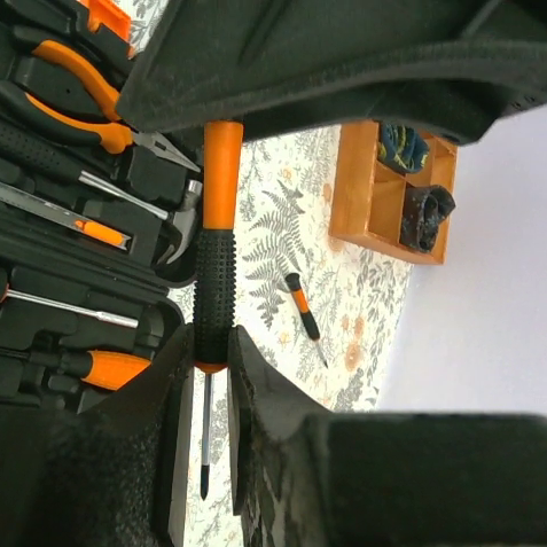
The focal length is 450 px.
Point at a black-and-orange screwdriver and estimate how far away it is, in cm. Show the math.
Pixel: (212, 298)
Endpoints: (193, 308), (233, 310)
Size in pixels = sqrt((233 - 193)^2 + (310 - 308)^2) = 40 px
Real size: about 1.3 cm
Distance from the camera = focal length * real size / size in pixels = 450 * 1.3 / 40 = 14.6 cm
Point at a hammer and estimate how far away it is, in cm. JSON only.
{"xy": [184, 218], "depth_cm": 35.4}
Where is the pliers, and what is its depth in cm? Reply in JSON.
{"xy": [115, 137], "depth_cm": 30.4}
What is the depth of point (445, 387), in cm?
63.2
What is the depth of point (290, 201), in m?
0.489
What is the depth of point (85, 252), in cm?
29.0
